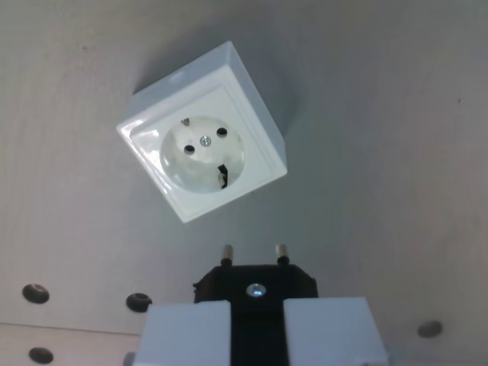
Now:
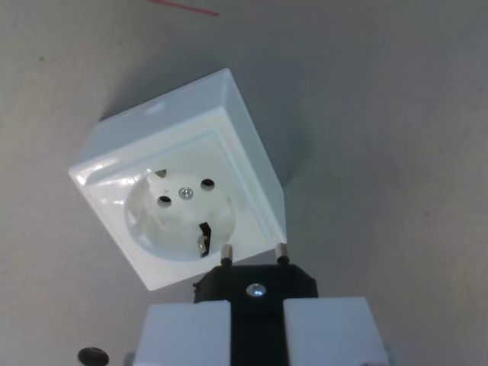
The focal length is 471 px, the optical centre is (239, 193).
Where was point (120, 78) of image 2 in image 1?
[146, 57]
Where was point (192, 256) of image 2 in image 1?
[214, 189]
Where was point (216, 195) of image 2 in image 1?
[229, 141]
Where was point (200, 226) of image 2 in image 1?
[219, 167]
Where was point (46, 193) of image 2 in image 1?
[94, 158]
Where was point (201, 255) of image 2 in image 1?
[221, 187]
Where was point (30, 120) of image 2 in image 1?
[78, 98]
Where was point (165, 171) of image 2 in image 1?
[188, 119]
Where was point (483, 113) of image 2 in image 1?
[442, 59]
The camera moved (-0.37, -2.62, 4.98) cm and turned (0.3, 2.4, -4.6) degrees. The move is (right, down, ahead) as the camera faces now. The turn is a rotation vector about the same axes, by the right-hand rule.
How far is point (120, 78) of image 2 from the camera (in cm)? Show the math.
Same point in image 1: (146, 57)
Lens distortion: small
Without the rotation = (146, 57) rotated by (-0.3, -2.4, 4.6) degrees = (137, 51)
Parallax in y = 51 − 78 = -27 px
Pixels from centre = 51 − 193 = -142 px
Depth = (focal length × move down − pixels from centre × move ahead) ÷ parallax = (471 × (-2.62) − (-142) × 4.98) ÷ (-27) = (-1234.02 − (-707.16)) ÷ (-27) = -526.86 ÷ (-27) = 19.5 cm
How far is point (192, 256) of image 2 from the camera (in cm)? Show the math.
Same point in image 1: (214, 189)
Lens distortion: small
Without the rotation = (214, 189) rotated by (-0.3, -2.4, 4.6) degrees = (194, 189)
Parallax in y = 189 − 256 = -67 px
Pixels from centre = 189 − 193 = -4 px
Depth = (focal length × move down − pixels from centre × move ahead) ÷ parallax = (471 × (-2.62) − (-4) × 4.98) ÷ (-67) = (-1234.02 − (-19.92)) ÷ (-67) = -1214.1 ÷ (-67) = 18.1 cm
